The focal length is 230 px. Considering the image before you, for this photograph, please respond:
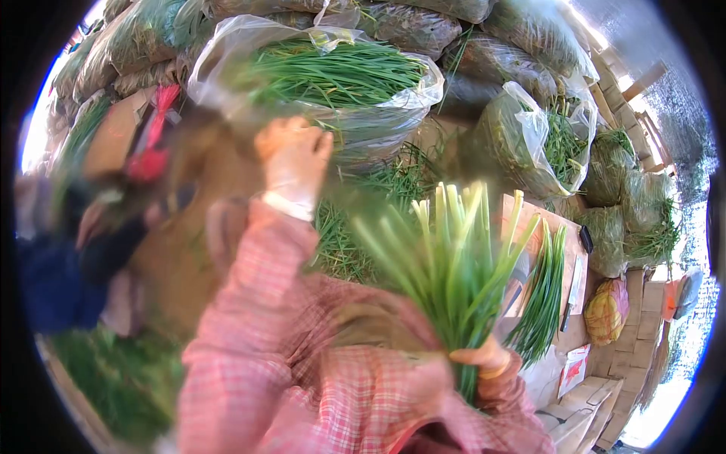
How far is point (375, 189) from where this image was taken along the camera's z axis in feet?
2.549

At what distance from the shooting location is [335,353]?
0.914 ft

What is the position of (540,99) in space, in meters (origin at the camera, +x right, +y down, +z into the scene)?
(0.811, -0.618, 0.765)

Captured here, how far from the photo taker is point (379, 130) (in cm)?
60.5

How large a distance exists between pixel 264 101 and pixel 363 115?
24.3cm

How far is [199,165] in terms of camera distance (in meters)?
0.706

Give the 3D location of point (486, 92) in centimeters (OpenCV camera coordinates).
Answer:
(49.4, -58.2, 78.9)

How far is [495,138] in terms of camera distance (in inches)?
25.78

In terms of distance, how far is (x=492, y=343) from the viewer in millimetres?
284

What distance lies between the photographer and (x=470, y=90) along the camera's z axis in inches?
31.60

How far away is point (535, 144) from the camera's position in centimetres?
47.5

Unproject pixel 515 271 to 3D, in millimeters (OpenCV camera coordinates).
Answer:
(391, 119, 535)

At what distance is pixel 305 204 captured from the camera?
242 millimetres
